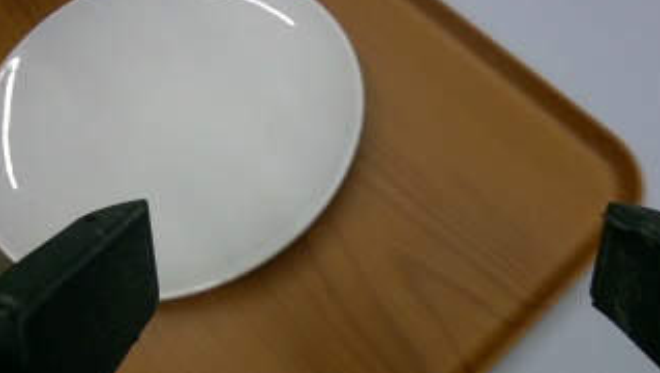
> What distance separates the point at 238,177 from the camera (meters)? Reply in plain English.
Looking through the camera, the point at 238,177 is about 0.234 m away.
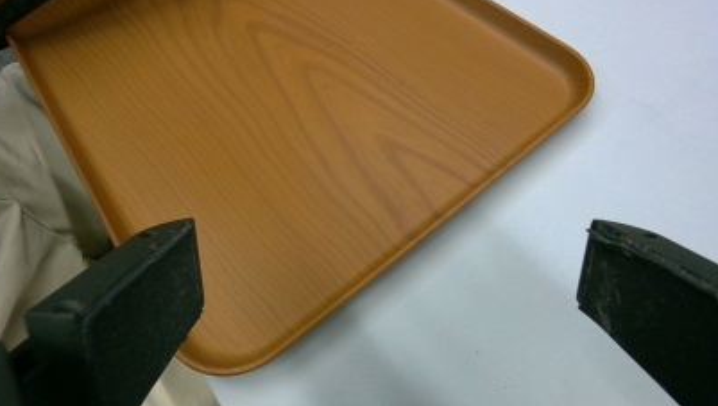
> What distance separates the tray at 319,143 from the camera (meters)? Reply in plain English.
Looking through the camera, the tray at 319,143 is about 0.221 m away.
